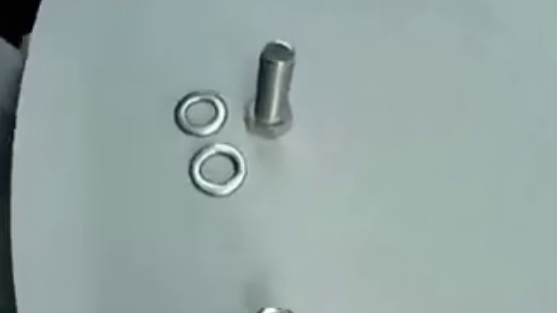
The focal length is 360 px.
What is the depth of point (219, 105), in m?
0.26
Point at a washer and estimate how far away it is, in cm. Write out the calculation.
Pixel: (201, 110)
Edges: (174, 115), (227, 115)
Apparent size = 227 − 174 = 53 px
Real size ≈ 3.9 cm
Depth = focal length × real size / apparent size = 360 × 3.9 / 53 = 26.5 cm
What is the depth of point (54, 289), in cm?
19.9
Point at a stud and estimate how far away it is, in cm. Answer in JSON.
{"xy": [274, 86], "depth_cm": 20.7}
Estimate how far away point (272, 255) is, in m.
0.22
